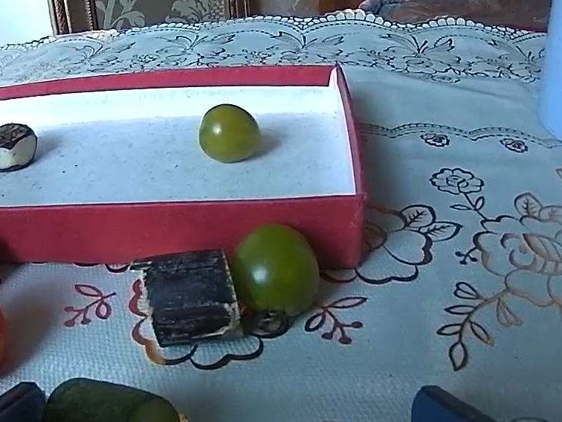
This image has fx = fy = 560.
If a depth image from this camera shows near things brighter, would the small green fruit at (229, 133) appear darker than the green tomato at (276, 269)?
Yes
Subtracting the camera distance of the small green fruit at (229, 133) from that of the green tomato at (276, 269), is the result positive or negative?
Negative
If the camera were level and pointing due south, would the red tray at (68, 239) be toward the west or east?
East
